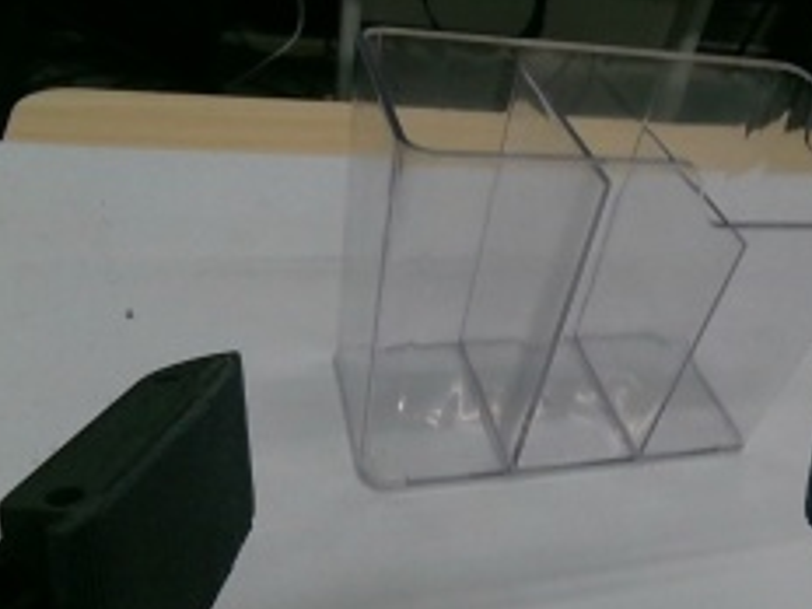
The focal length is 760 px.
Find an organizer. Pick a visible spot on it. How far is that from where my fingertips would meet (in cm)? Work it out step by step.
Where the fingertips would meet: at (551, 406), depth ≈ 11.2 cm
Organizer: at (610, 229), depth ≈ 17.4 cm
Forward = object depth − fingertip depth = 17.4 − 11.2 = 6.2 cm
Right of the fingertips ≈ 1.9 cm
Down from the fingertips ≈ -3.9 cm
Total distance = √(forward² + right² + down²) = √(6.2² + 1.9² + (-3.9)²) = 7.6 cm
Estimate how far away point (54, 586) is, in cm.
6.5
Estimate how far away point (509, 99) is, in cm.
20.5
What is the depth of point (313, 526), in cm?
19.7
